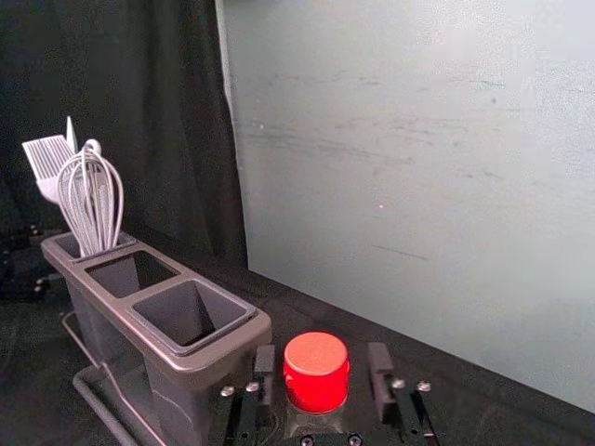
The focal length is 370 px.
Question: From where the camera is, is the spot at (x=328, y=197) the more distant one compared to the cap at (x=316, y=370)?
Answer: yes

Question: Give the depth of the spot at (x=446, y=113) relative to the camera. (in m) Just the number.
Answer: 0.608

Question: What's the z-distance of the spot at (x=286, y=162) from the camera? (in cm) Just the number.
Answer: 86.5

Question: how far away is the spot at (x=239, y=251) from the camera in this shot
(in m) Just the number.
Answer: 1.021

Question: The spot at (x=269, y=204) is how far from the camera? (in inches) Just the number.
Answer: 37.4

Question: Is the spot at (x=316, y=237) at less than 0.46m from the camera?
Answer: no

